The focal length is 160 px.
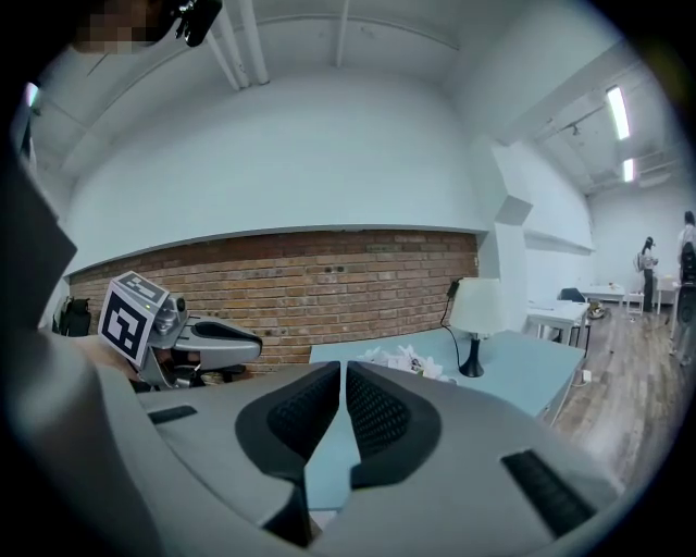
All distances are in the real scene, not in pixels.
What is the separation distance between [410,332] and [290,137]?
1.393m

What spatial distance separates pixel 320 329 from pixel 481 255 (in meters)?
1.234

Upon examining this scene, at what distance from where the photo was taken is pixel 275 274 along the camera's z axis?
88.5 cm

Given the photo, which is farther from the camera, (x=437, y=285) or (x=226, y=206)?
(x=437, y=285)

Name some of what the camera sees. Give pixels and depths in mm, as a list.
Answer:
- flowers (401, 360): 349 mm

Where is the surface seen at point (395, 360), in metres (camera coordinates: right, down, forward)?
(0.113, 0.197, 0.352)

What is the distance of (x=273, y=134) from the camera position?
2.445ft

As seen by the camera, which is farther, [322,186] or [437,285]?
[437,285]

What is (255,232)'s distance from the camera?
0.780 meters

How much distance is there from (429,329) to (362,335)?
452 millimetres

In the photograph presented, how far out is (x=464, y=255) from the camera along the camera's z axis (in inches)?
40.42

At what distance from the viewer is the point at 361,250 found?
3.101ft

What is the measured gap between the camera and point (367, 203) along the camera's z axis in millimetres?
812

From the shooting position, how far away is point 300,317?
0.899 meters

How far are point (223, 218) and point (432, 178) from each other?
4.025 feet

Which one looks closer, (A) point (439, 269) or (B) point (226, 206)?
(B) point (226, 206)

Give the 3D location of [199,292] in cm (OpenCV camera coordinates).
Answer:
(-93.3, 9.7, 83.1)

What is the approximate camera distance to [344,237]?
932 millimetres
